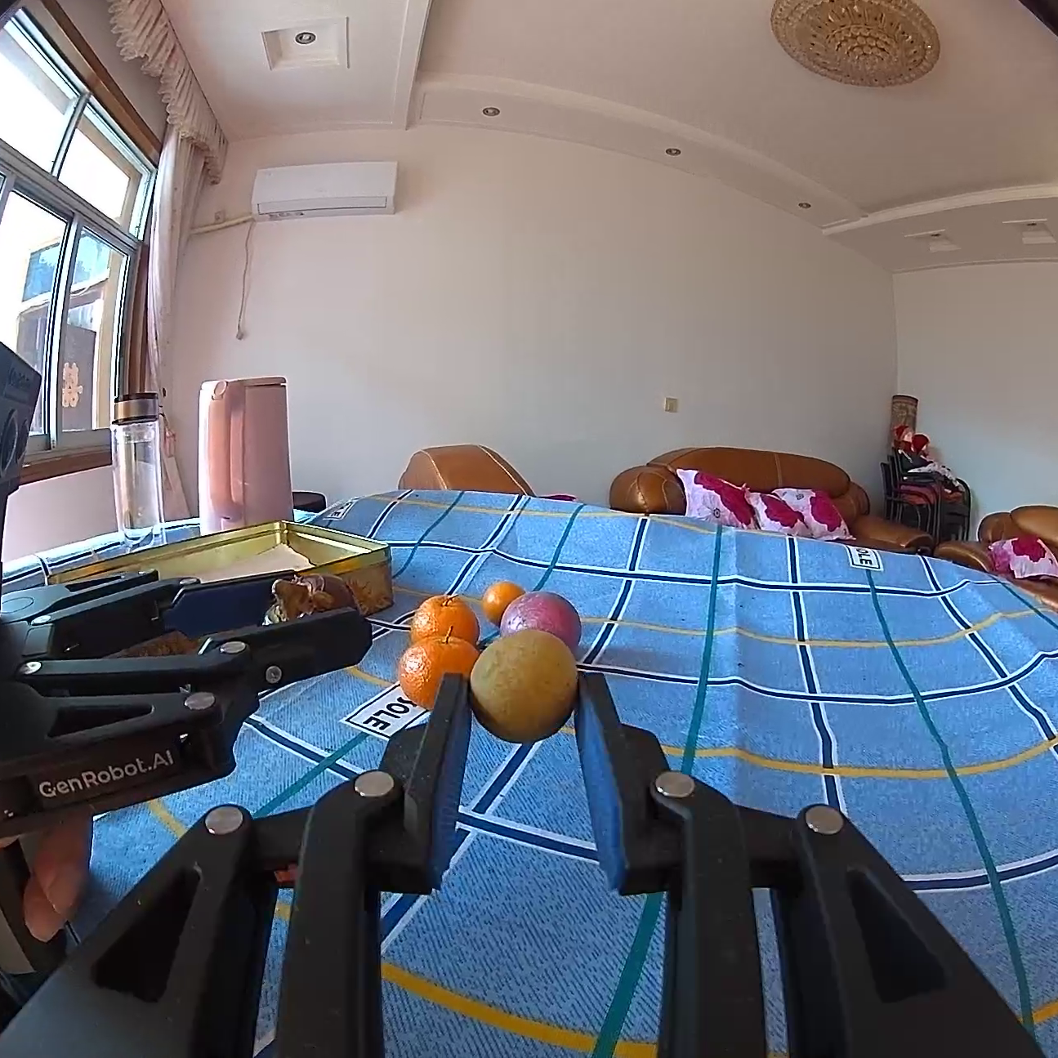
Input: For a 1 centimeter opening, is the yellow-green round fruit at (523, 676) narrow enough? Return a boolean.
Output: false
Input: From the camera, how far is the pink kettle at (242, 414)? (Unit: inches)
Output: That's 20.5 inches.
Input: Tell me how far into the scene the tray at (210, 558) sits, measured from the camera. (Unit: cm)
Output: 45.0 centimeters from the camera.
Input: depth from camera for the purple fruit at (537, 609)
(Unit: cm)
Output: Roughly 30.9 centimeters from the viewpoint.
